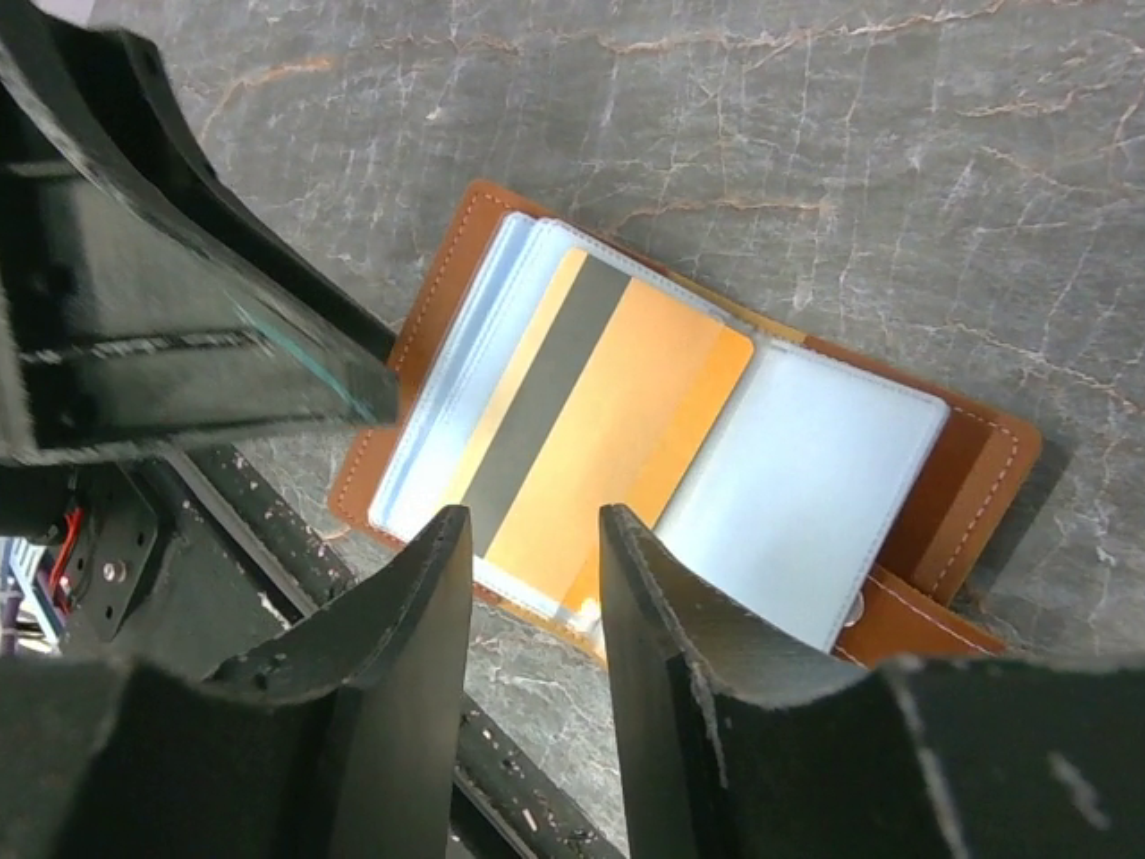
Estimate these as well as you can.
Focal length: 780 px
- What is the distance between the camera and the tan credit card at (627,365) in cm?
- 19.6 cm
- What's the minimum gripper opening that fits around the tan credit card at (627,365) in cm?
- 5.2 cm
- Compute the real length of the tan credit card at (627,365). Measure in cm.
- 8.3 cm
